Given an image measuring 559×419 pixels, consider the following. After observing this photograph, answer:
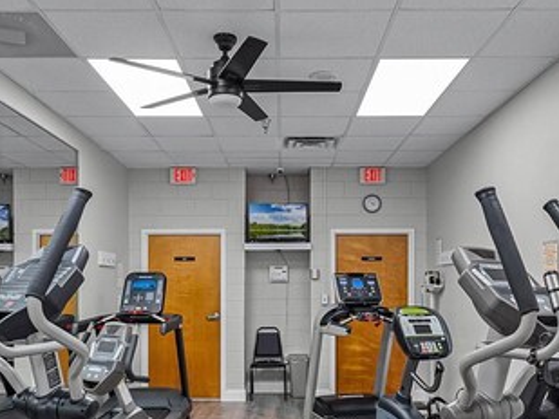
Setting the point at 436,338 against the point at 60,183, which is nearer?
the point at 436,338

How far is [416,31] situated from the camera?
10.4 ft

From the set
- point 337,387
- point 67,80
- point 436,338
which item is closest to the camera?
point 436,338

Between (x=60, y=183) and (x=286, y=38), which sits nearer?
(x=286, y=38)

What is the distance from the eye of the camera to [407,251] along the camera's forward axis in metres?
6.48

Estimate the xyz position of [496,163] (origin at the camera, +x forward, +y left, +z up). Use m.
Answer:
(4.43, -1.76, 0.35)

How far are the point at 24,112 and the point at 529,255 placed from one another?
3762mm

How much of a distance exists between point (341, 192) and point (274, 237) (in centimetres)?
99

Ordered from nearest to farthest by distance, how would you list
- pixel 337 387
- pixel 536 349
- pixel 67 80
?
pixel 536 349 < pixel 67 80 < pixel 337 387

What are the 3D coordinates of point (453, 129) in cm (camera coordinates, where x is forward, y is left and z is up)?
(505, -159, 70)

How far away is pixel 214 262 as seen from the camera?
6.53m

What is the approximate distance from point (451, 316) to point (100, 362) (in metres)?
4.20

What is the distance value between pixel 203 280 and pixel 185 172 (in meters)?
1.31

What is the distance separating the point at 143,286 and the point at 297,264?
7.76 feet

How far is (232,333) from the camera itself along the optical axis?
6.41 m

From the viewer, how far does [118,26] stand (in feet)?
10.2

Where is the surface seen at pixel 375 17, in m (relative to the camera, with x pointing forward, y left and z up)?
(3.01, -0.51, 0.99)

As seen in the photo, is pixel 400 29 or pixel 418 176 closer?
pixel 400 29

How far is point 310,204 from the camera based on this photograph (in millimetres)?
6613

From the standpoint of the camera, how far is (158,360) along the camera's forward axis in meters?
6.36

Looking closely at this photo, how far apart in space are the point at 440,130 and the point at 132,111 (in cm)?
273

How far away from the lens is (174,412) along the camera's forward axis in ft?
15.6

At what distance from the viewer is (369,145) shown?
5560 millimetres
